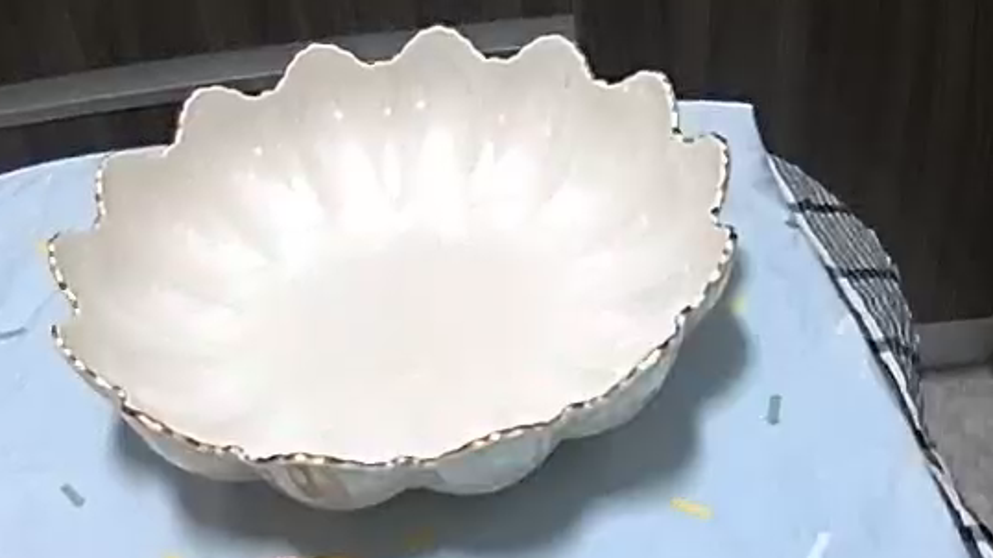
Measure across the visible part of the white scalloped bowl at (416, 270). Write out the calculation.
Real size ≈ 26.7 cm
Edges: (71, 310), (724, 226)
Size in pixels = sqrt((724 - 71)^2 + (310 - 226)^2) = 658 px
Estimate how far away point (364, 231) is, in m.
0.55
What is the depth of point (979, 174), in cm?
91.6
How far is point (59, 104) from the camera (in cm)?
82.4
